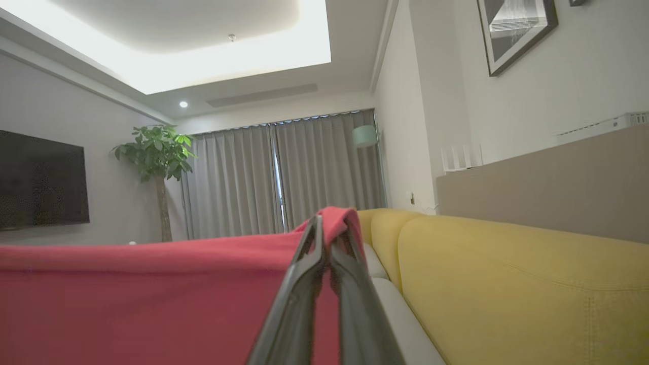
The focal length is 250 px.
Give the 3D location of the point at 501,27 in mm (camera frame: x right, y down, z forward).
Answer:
(808, -806, 1106)

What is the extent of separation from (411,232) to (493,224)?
0.455 meters

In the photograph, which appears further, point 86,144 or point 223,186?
point 223,186

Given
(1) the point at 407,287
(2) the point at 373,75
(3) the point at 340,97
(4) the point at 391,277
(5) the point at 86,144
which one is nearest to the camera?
(1) the point at 407,287

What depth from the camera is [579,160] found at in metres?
0.586

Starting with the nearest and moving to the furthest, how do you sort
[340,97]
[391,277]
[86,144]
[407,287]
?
1. [407,287]
2. [391,277]
3. [86,144]
4. [340,97]

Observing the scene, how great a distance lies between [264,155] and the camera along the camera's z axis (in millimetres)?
3595

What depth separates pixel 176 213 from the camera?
3442mm

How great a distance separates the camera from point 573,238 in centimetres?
46.3

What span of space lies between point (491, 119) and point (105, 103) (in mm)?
3546

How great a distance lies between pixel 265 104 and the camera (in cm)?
354.9

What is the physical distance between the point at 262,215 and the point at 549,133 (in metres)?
3.207

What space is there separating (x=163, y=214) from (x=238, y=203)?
37.33 inches

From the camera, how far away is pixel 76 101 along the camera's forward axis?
227.8cm

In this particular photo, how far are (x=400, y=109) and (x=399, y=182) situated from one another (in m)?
0.686

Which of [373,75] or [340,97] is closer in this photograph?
[373,75]

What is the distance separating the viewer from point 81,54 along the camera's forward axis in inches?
84.64

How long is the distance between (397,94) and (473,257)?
192.9cm

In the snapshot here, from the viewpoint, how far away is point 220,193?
11.931 ft

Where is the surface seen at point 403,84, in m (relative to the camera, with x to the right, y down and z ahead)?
(0.616, -0.930, 1.956)

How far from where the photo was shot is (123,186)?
2709 mm

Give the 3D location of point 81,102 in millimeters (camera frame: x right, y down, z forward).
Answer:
(-2364, -980, 2323)
